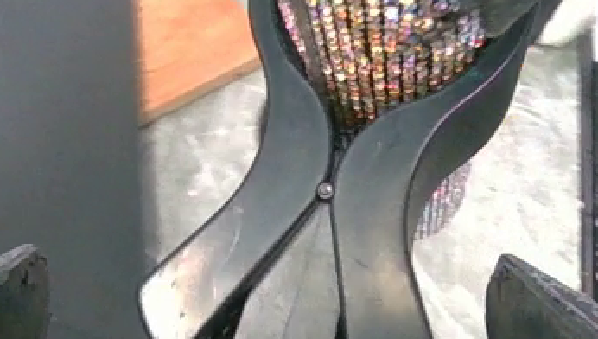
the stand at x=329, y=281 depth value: 115 mm
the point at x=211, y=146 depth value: 510 mm
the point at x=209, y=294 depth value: 116 mm
